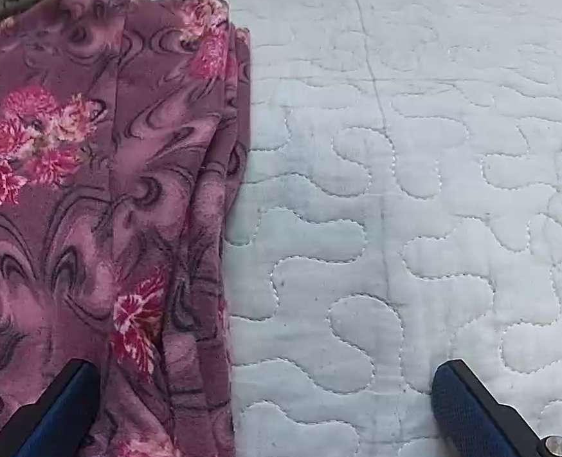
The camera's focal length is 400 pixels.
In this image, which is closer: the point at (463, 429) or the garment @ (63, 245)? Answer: point at (463, 429)
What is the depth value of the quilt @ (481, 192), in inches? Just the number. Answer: 5.1
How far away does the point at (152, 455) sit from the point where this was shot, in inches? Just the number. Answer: 3.3
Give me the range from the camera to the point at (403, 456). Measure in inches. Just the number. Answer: 4.0
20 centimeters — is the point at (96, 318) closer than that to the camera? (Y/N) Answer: Y
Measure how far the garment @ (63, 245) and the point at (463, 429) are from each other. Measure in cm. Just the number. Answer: 12.9
